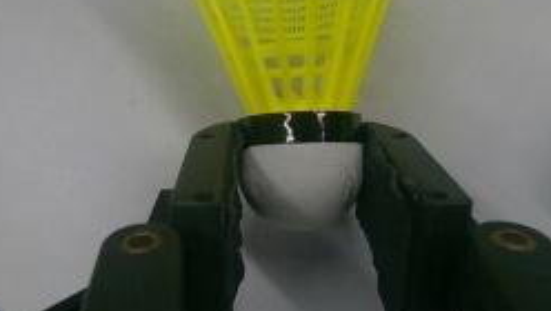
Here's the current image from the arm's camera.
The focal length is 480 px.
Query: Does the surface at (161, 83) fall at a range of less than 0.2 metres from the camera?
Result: yes
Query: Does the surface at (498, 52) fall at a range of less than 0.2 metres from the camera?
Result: yes
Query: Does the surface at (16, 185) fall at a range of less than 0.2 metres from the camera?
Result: yes
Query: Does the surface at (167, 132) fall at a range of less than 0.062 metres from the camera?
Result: no
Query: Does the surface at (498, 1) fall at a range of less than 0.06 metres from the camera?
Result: no
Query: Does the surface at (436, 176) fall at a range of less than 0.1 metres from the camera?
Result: yes
